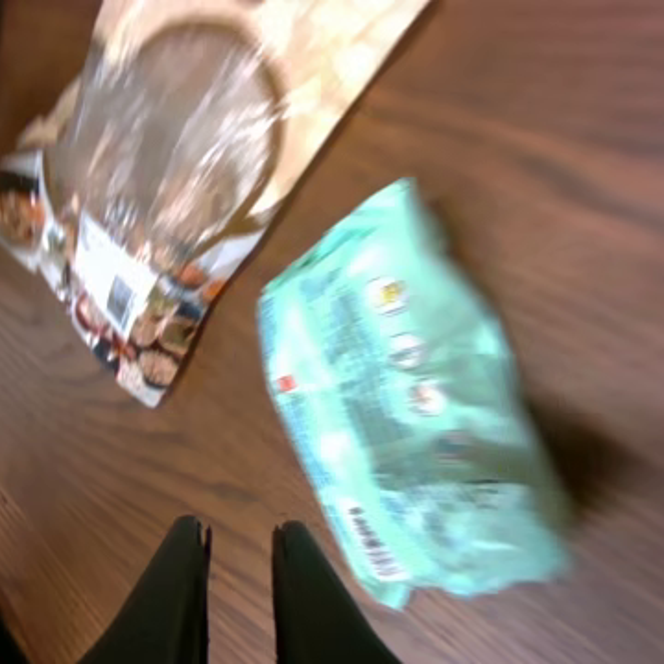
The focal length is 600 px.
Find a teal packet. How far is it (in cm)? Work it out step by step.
Position in the image: (386, 353)
Opposite edges: (301, 458), (512, 362)
Size in the image = √((512 − 301)² + (458 − 362)²) = 232 px
Actual size ≈ 7.1 cm
Distance from the camera = focal length × actual size ÷ size in the image = 600 × 7.1 ÷ 232 = 18.4 cm
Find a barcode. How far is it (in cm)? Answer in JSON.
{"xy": [386, 569], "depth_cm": 17.6}
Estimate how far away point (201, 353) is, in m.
0.267
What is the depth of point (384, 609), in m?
0.211
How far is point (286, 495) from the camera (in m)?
0.238
